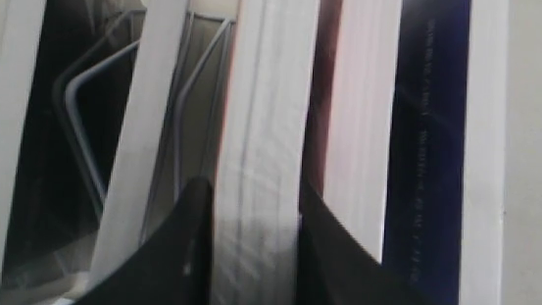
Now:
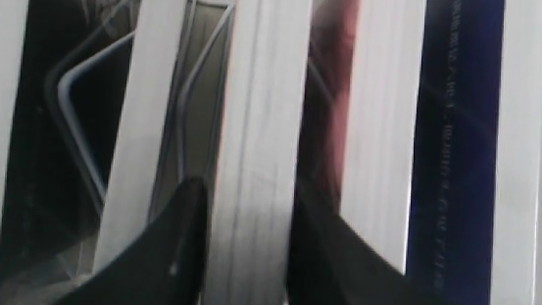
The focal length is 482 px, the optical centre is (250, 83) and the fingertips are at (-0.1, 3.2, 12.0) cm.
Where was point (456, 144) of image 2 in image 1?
[430, 148]
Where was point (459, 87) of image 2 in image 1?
[432, 97]
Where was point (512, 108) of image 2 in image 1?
[477, 115]
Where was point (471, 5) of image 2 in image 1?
[443, 24]
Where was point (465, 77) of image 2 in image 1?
[438, 88]
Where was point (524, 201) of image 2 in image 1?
[490, 200]
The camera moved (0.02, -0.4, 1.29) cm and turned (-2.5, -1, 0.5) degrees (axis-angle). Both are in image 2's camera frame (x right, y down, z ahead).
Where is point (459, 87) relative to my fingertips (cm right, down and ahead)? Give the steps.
In image 1: (432, 97)
Lens distortion: small
Corrected for the turn = (432, 97) rotated by (2.5, 1, -0.5) degrees = (442, 74)
Disparity in x = 442 − 459 = -17 px
Pixels from centre = 442 − 250 = 192 px
Depth = (focal length × move right − pixels from centre × move ahead) / disparity = (482 × 0.02 − 192 × 1.29) / (-17) = (9.64 − 247.68) / (-17) = -238.04 / (-17) = 14.0 cm
Right of the camera = (x − centre x) × depth / focal length = (459 − 250) × 14.0 / 482 = 6.1 cm
Down from the camera = (y − centre y) × depth / focal length = (87 − 83) × 14.0 / 482 = 0.1 cm
Offset = (right, down, depth) − fingertips = (6.1, 0.1, 14.0) − (-0.1, 3.2, 12.0) = (6.2, -3.1, 2.0) cm
Between the fingers? no
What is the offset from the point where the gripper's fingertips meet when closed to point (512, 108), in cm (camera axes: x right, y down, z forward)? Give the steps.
In image 1: (477, 115)
Lens distortion: small
Corrected for the turn = (477, 115) rotated by (2.5, 1, -0.5) degrees = (487, 92)
Disparity in x = 487 − 512 = -25 px
Pixels from centre = 487 − 250 = 237 px
Depth = (focal length × move right − pixels from centre × move ahead) / disparity = (482 × 0.02 − 237 × 1.29) / (-25) = (9.64 − 305.73) / (-25) = -296.09 / (-25) = 11.8 cm
Right of the camera = (x − centre x) × depth / focal length = (512 − 250) × 11.8 / 482 = 6.4 cm
Down from the camera = (y − centre y) × depth / focal length = (108 − 83) × 11.8 / 482 = 0.6 cm
Offset = (right, down, depth) − fingertips = (6.4, 0.6, 11.8) − (-0.1, 3.2, 12.0) = (6.5, -2.6, -0.2) cm
Between the fingers? no
